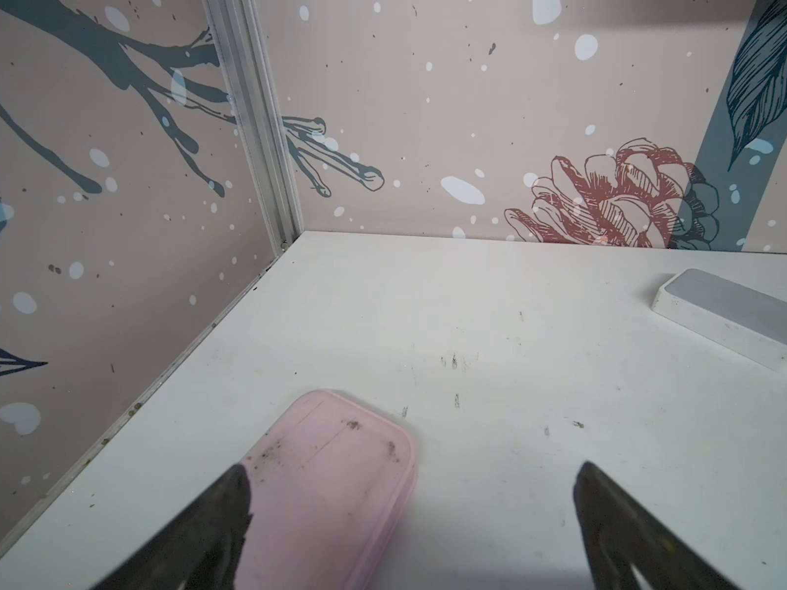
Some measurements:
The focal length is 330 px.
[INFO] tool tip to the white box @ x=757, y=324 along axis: 16cm
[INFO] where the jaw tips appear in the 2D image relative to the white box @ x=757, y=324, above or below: below
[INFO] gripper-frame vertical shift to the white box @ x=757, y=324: down by 6cm
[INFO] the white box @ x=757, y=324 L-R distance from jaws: right by 28cm
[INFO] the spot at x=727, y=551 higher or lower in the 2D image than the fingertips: lower
